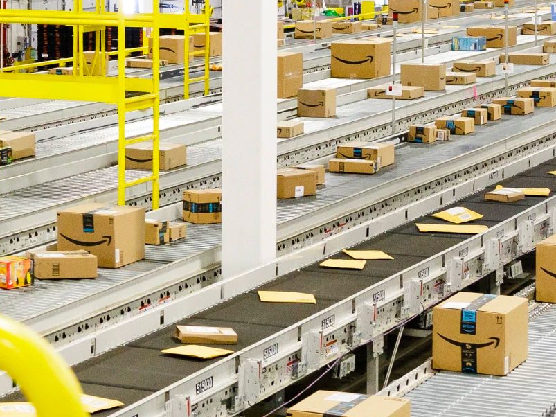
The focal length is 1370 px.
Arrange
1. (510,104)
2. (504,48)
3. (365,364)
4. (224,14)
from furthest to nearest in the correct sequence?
(504,48)
(510,104)
(365,364)
(224,14)

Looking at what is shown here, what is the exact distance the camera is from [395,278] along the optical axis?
823 cm

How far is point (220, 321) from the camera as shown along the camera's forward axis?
775 cm

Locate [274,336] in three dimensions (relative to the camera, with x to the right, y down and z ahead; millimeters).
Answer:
(-18, 649, 6938)

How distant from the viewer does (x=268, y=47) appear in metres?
8.76

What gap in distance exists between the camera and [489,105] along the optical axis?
49.6 ft

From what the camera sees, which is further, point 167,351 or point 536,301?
point 536,301

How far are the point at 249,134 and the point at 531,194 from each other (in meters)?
3.23

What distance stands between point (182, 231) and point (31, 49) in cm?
1378

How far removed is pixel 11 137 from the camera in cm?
1214

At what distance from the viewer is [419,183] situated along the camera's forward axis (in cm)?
1199

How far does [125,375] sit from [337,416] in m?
1.38

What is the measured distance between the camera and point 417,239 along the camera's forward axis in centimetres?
983

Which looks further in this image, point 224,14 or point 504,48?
point 504,48

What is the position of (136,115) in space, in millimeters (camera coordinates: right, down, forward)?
(-1592, -1045, 15282)

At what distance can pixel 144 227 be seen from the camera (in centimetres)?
929

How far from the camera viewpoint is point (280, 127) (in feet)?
43.1

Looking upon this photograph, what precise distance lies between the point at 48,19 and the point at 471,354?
201 inches

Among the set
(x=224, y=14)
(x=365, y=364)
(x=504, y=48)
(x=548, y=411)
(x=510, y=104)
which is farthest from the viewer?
(x=504, y=48)

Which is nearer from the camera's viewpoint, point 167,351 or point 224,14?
point 167,351

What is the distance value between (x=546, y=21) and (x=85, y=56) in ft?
30.0

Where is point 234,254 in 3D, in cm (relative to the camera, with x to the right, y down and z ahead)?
(-29, 30, 903)

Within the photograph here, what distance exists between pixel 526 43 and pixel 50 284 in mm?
12975
